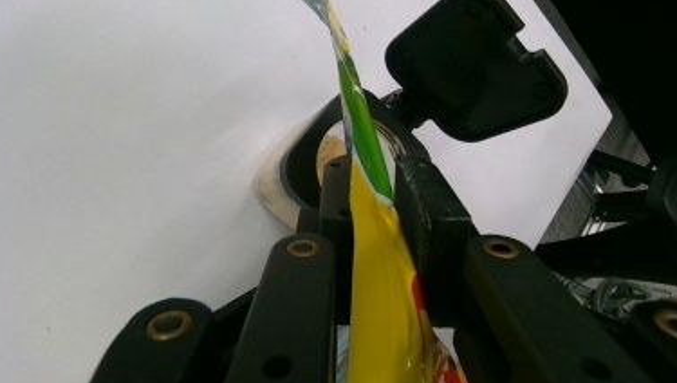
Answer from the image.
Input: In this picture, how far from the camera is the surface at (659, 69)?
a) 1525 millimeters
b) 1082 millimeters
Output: b
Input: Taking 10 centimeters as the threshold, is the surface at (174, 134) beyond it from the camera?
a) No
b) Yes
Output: b
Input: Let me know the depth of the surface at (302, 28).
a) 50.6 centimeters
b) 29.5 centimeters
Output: b
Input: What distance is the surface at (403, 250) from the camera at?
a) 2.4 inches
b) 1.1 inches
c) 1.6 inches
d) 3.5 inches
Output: d
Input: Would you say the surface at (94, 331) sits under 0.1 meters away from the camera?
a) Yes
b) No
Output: b
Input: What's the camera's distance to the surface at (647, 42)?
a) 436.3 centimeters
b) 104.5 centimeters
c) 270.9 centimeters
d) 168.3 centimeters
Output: b
